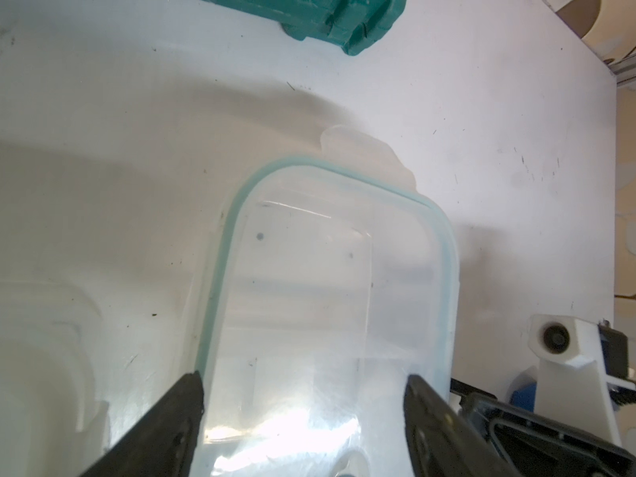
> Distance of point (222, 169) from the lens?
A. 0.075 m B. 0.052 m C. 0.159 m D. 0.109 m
C
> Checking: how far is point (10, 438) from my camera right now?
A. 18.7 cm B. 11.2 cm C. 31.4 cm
B
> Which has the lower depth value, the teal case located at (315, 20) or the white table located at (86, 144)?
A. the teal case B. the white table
B
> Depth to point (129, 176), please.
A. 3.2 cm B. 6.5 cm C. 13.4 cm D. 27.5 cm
C
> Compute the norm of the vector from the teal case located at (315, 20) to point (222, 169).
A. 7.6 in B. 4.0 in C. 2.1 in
B
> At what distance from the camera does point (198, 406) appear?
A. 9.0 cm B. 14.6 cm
A
